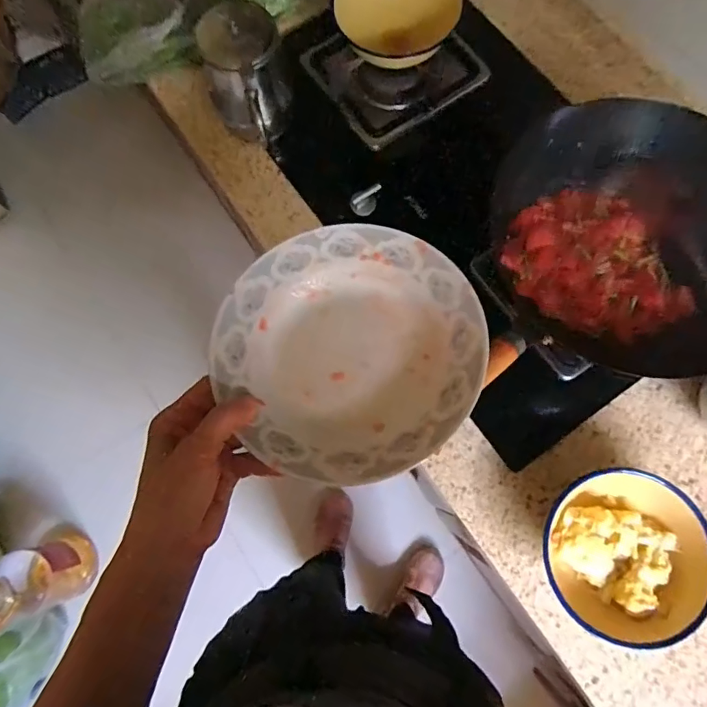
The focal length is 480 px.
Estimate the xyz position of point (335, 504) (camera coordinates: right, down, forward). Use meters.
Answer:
(-0.046, 0.390, 1.220)

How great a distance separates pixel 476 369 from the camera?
0.329 meters

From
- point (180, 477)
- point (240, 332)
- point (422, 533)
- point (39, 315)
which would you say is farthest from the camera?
point (39, 315)

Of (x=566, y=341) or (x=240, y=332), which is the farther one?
(x=566, y=341)

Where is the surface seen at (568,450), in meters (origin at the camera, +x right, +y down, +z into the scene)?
(0.267, 0.121, 0.598)

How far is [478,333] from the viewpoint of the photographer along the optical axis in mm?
337

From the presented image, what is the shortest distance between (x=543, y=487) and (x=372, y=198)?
1.407 feet

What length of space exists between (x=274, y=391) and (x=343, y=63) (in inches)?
21.82

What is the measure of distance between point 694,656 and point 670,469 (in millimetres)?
204

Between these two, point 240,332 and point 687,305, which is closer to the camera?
point 240,332

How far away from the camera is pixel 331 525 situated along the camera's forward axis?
1.207 meters

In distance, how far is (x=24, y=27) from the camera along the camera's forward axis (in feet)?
4.729

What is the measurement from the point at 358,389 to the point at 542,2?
0.743m

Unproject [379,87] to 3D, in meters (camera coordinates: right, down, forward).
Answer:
(0.037, -0.388, 0.699)

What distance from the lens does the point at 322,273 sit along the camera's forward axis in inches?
15.02

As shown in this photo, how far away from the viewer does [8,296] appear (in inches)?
58.38

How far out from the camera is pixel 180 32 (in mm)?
672

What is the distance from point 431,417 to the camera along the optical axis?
32.6cm

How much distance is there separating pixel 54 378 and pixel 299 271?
1.753m

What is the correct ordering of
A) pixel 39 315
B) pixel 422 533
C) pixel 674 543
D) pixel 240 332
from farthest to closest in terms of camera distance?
pixel 39 315 > pixel 422 533 > pixel 674 543 > pixel 240 332

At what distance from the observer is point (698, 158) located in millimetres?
543

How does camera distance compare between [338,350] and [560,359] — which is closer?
[338,350]
